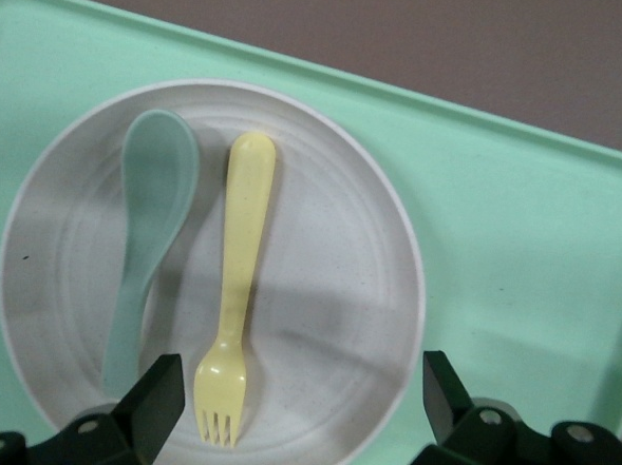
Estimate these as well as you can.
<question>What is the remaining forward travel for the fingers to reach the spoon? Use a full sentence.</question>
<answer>The remaining forward travel before the fingers are even with the spoon is 33 mm.</answer>
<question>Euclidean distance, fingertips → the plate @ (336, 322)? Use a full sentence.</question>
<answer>The gap from the gripper tips to the plate is around 44 mm.</answer>
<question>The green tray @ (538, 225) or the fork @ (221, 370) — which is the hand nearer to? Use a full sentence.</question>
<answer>Looking at the green tray and the fork, the one closer to the robot's fingers is the fork.</answer>
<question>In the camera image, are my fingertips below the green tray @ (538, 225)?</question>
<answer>Yes.</answer>
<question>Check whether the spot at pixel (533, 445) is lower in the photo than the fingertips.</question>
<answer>Yes.</answer>
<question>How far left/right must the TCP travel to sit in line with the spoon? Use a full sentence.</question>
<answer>To be in line with the spoon, the fingertips should slide 67 mm to the left.</answer>
